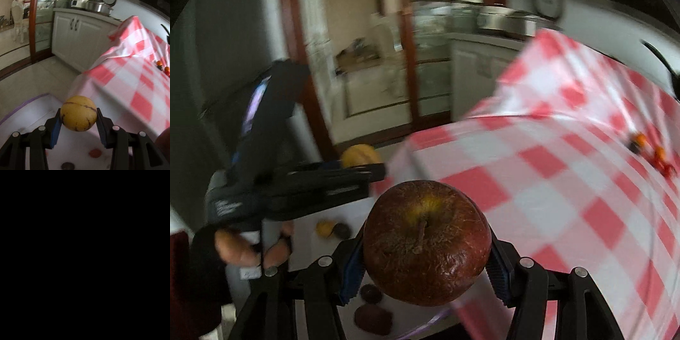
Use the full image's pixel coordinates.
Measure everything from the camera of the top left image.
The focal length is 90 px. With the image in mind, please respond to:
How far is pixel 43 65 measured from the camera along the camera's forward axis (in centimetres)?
119.1

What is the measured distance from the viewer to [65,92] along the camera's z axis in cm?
96.0

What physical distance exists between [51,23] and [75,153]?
4.818 feet

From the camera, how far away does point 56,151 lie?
0.736ft

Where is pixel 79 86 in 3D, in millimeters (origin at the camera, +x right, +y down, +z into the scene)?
(-11, 2, 172)

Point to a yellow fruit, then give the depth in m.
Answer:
(78, 113), 0.091 m

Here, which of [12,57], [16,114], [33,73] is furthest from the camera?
[12,57]

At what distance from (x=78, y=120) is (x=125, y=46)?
279mm

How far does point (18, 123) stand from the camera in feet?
0.683

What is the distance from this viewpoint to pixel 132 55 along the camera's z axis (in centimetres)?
33.8

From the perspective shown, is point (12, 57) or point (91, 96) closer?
point (91, 96)

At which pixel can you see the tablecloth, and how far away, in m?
(132,87), 0.184 m

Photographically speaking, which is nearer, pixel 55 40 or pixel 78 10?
pixel 78 10

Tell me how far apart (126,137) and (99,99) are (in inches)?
3.70

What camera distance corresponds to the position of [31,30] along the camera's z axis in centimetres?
90.2

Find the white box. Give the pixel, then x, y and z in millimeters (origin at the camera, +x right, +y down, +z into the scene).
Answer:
(20, 117), at (-188, 92, 207)

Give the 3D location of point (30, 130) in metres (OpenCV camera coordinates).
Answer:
(-0.185, 0.154, 0.245)

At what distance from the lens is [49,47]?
134.5 cm

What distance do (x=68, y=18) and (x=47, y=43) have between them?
0.654 m

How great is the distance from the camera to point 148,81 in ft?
0.764
